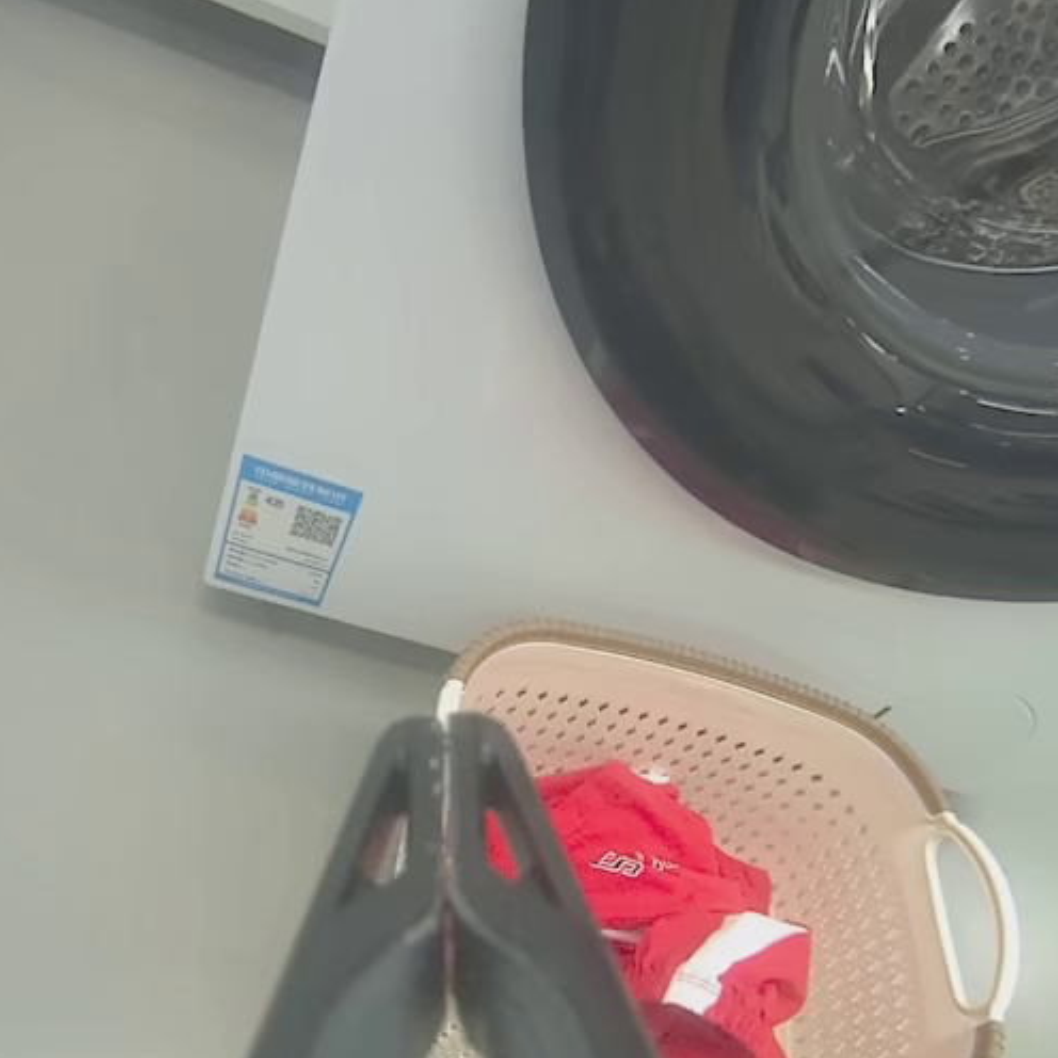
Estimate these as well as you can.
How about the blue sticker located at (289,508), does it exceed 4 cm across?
yes
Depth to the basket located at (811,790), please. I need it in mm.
645 mm
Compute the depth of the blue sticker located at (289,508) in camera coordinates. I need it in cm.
60.2 cm
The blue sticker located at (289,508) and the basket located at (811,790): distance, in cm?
35.8 cm
